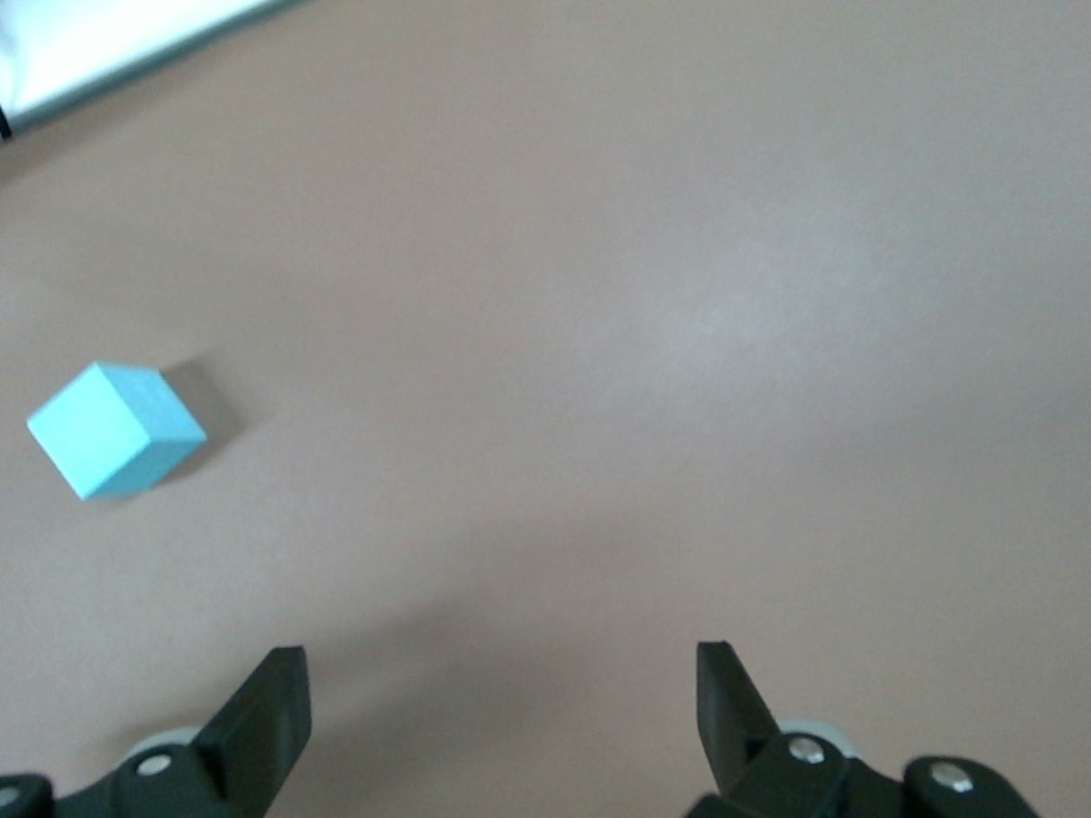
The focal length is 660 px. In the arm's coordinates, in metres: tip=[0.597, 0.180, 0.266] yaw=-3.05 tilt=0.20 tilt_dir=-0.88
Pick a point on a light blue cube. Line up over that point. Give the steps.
Light blue cube: at (115, 430)
Where the gripper would land: (575, 522)
Offset right in the picture ≈ -0.267 m
Offset up in the picture ≈ 0.062 m
Picture right, in the arm's axes = (cos(yaw), sin(yaw)) = (cos(-3.05), sin(-3.05)) = (-0.996, -0.091)
Picture up, in the arm's axes = (-sin(yaw), cos(yaw)) = (0.091, -0.996)
Move = offset right × picture right + offset up × picture up = -0.267 × (-0.996, -0.091) + 0.062 × (0.091, -0.996) = (0.272, -0.037) m
Goal = tip + move = (0.597, 0.180) + (0.272, -0.037) = (0.869, 0.143) m
Distance to move = √(0.272² + (-0.037)²) = 0.275 m
Lined up before the move (within 0.02 m)? 0.275 ≥ 0.02, so no
